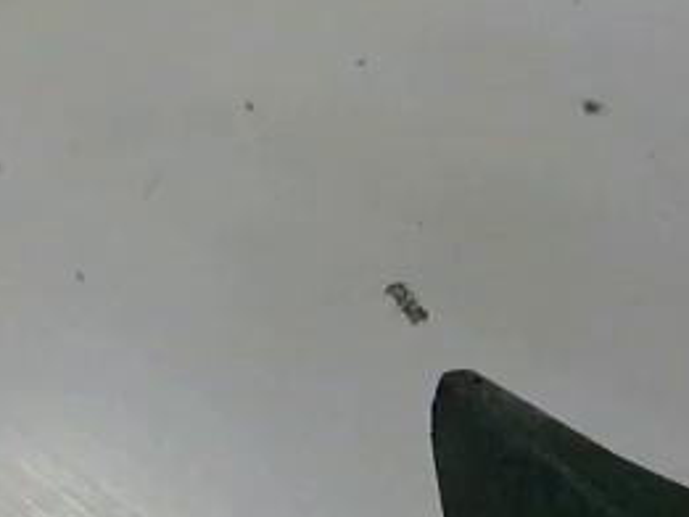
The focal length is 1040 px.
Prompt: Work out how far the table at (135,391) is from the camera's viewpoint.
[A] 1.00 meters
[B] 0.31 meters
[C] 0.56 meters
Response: C

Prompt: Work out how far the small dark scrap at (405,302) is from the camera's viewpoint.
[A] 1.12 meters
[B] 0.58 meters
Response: B

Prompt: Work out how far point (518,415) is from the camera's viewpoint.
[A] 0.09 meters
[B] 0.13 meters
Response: B

